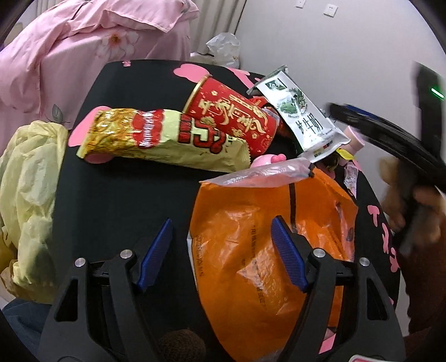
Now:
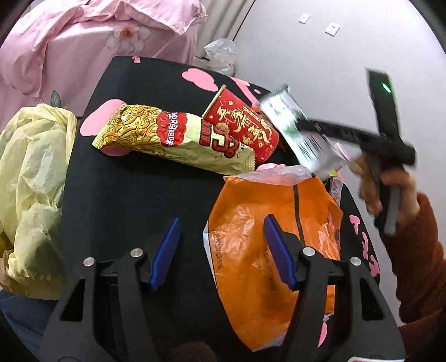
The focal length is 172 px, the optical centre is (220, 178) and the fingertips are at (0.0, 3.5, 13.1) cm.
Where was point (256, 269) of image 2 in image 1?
[241, 278]
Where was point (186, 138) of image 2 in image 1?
[163, 138]
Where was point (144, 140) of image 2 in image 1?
[120, 145]
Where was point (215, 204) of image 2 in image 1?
[194, 210]
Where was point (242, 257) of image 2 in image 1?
[224, 265]
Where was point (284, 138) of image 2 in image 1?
[287, 125]
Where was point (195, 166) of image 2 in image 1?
[182, 165]
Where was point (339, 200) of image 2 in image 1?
[355, 191]
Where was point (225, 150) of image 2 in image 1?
[210, 145]
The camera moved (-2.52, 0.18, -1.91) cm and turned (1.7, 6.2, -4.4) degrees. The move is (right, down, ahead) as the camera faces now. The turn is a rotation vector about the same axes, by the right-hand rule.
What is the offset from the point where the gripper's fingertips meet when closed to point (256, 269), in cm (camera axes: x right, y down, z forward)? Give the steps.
In image 1: (241, 278)
Lens distortion: significant, but it mostly cancels in the depth
Without the rotation = (241, 278) rotated by (-1.7, -6.2, 4.4) degrees = (214, 285)
Shift in x = 214 - 256 = -42 px
Pixels from centre = 214 - 220 = -6 px
Depth = (focal length * move right - pixels from centre * move ahead) / shift = (172 * (-2.52) - (-6) * (-1.91)) / (-42) = (-433.44 - 11.46) / (-42) = -444.9 / (-42) = 10.6 cm
Right of the camera ≈ 2.5 cm
Down from the camera ≈ 6.4 cm
Offset = (right, down, depth) - fingertips = (2.5, 6.4, 10.6) - (0.0, 3.5, 13.1) = (2.5, 2.9, -2.5) cm
If I closed now, would that point be between the fingertips? no
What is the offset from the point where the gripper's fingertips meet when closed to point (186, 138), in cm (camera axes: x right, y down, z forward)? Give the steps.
In image 1: (163, 138)
Lens distortion: small
Without the rotation = (163, 138) rotated by (-1.7, -6.2, 4.4) degrees = (145, 137)
Shift in x = 145 - 186 = -41 px
Pixels from centre = 145 - 220 = -75 px
Depth = (focal length * move right - pixels from centre * move ahead) / shift = (172 * (-2.52) - (-75) * (-1.91)) / (-41) = (-433.44 - 143.25) / (-41) = -576.69 / (-41) = 14.1 cm
Right of the camera = (x - centre x) * depth / focal length = (186 - 220) * 14.1 / 172 = -2.8 cm
Down from the camera = (y - centre y) * depth / focal length = (138 - 178) * 14.1 / 172 = -3.3 cm
Offset = (right, down, depth) - fingertips = (-2.8, -3.3, 14.1) - (0.0, 3.5, 13.1) = (-2.8, -6.8, 1.0) cm
If I closed now, would that point be between the fingertips? no
